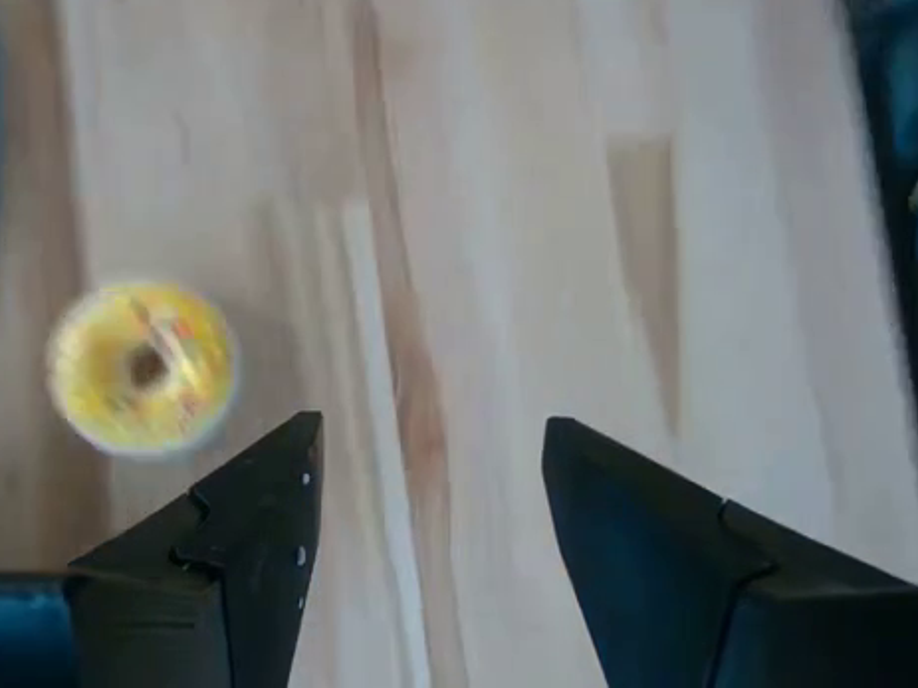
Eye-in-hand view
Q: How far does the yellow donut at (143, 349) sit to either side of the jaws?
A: Maybe 81 mm left.
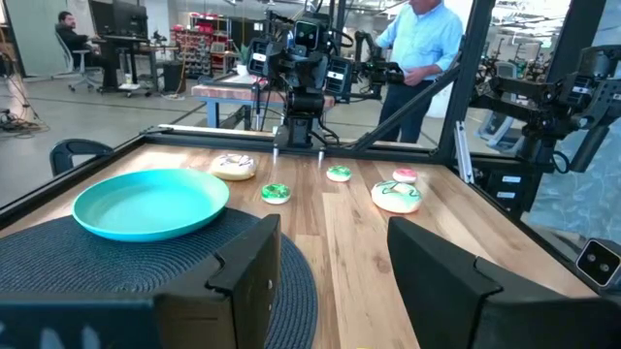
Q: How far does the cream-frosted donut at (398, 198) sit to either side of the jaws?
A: Maybe 135 mm right.
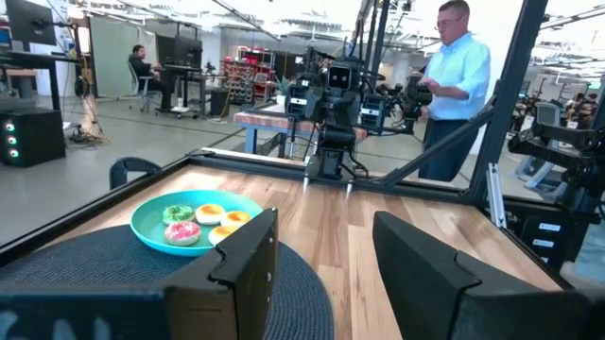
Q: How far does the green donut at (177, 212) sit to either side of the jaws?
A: Maybe 220 mm left.
